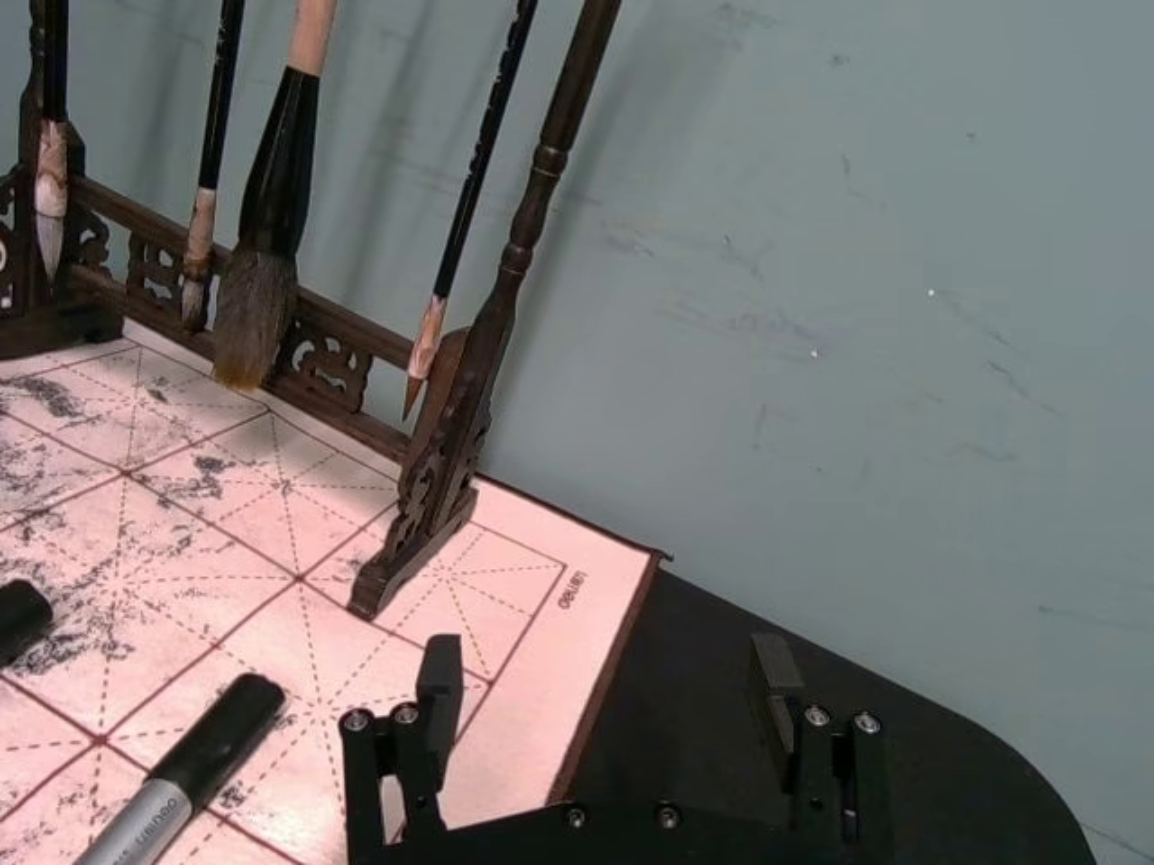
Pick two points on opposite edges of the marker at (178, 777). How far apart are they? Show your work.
Actual size: about 1.9 cm
Edge pixels: (161, 762), (207, 803)
Apparent size = sqrt((207 - 161)^2 + (803 - 762)^2) = 62 px
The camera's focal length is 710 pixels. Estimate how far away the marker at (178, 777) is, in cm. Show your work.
Depth = focal length * actual size / apparent size = 710 * 1.9 / 62 = 21.8 cm
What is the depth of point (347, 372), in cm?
33.7
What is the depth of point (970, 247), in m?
0.343
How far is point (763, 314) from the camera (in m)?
0.380
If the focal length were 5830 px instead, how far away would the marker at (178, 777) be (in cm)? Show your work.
Depth = focal length * actual size / apparent size = 5830 * 1.9 / 62 = 178.7 cm
